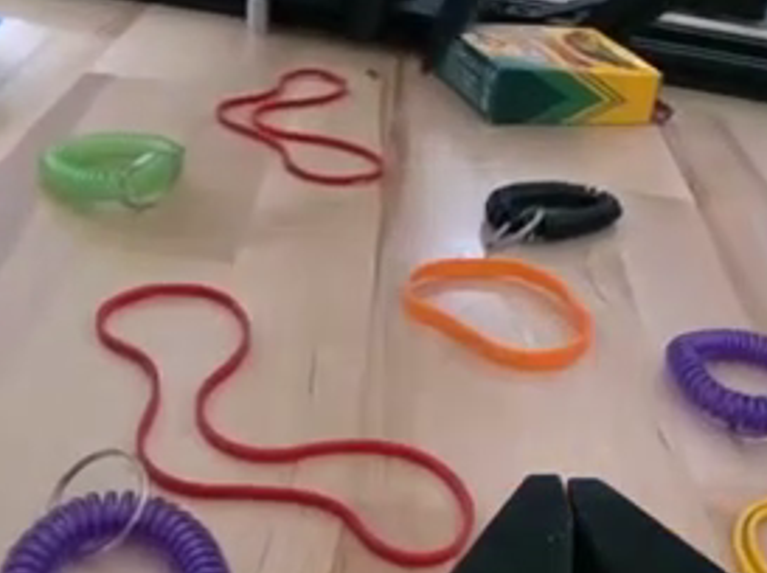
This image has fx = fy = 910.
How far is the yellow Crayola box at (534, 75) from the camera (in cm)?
46.3
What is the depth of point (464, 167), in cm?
39.4
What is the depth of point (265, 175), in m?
0.354
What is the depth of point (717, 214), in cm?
39.9
